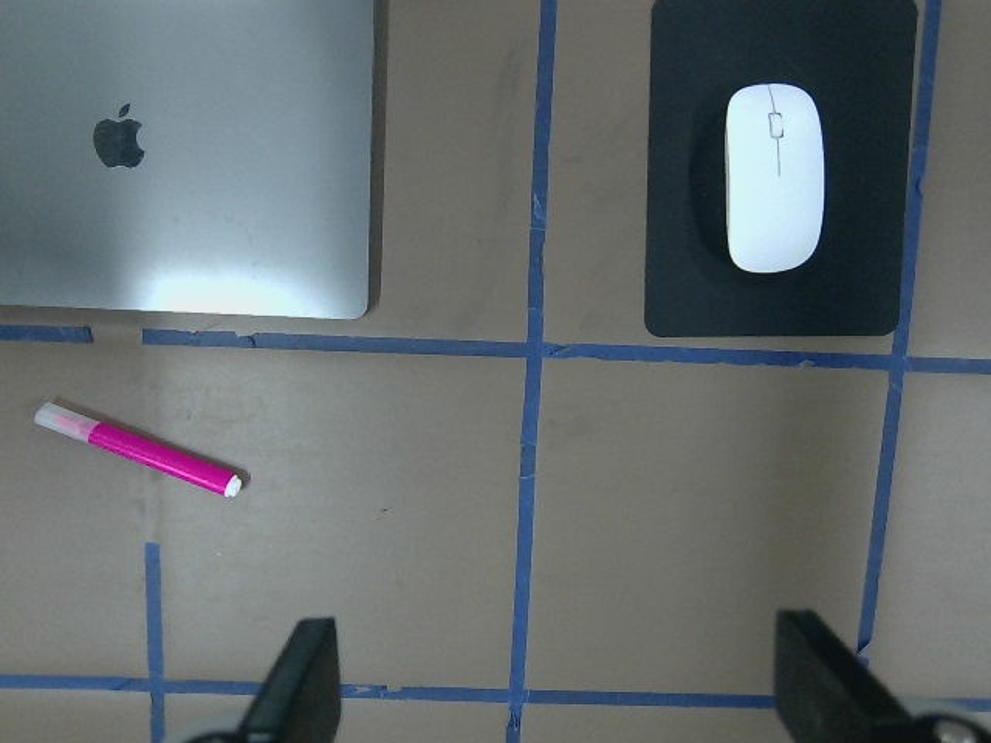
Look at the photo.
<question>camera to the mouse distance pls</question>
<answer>Estimated at 42.8cm.</answer>
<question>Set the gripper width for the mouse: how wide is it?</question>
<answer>Maybe 5.9cm.</answer>
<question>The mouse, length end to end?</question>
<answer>Around 11.2cm, longest side.</answer>
